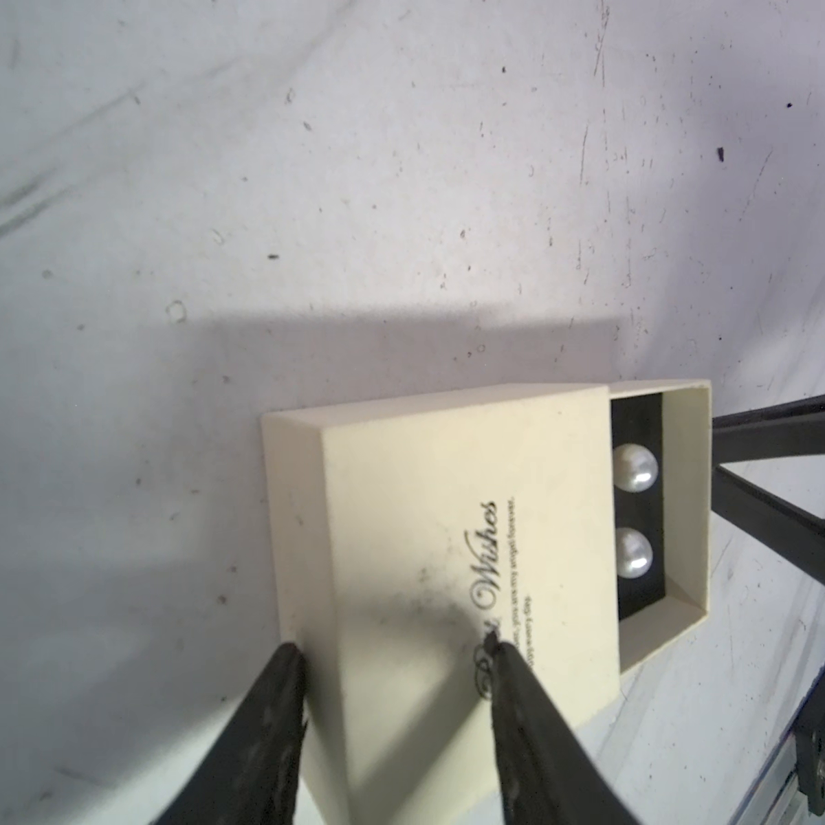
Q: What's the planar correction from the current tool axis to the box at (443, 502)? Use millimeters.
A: The gripper should go 8 mm right and 30 mm up.
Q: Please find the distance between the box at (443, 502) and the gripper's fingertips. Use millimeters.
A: About 33 mm from the box at (443, 502).
